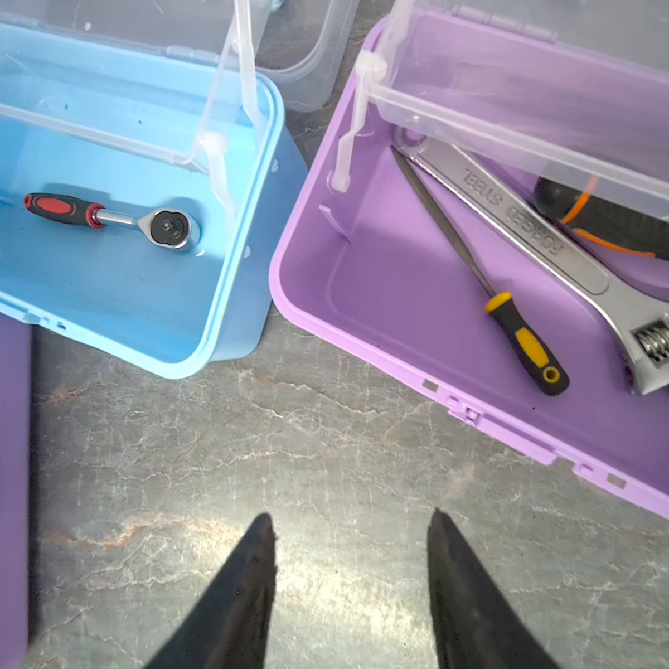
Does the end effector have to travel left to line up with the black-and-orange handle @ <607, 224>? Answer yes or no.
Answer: no
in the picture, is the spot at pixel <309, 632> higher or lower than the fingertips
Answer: The spot at pixel <309, 632> is lower in the picture.
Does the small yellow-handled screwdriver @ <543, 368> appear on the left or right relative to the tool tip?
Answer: Should be right.
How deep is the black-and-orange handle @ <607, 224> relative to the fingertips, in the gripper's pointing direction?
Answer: Approx. 0.14 m.
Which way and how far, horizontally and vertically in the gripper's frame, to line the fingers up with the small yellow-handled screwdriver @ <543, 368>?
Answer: Shift 0.11 m to the right and 0.03 m down.
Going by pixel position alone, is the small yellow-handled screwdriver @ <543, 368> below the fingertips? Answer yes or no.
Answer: No.
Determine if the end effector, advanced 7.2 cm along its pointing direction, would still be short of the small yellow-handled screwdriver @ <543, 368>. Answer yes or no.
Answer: yes
